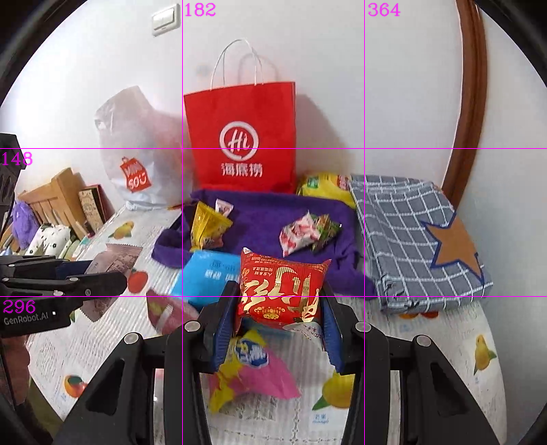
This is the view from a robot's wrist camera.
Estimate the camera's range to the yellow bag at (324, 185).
roughly 46.4 centimetres
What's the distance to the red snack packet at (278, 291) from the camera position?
roughly 9.6 centimetres
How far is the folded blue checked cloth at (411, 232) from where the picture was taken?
roughly 35.7 centimetres
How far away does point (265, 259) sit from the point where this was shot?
roughly 11.0 centimetres
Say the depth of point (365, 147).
roughly 46.9 centimetres
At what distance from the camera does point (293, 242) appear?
roughly 35.3 centimetres
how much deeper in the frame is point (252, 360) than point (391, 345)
roughly 10.4 centimetres
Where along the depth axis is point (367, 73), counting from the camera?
roughly 34.5 centimetres
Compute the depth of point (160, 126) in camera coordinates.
roughly 38.8 centimetres
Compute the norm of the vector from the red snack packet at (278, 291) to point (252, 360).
roughly 11.8 centimetres
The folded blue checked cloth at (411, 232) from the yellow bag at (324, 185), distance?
roughly 21.7 centimetres
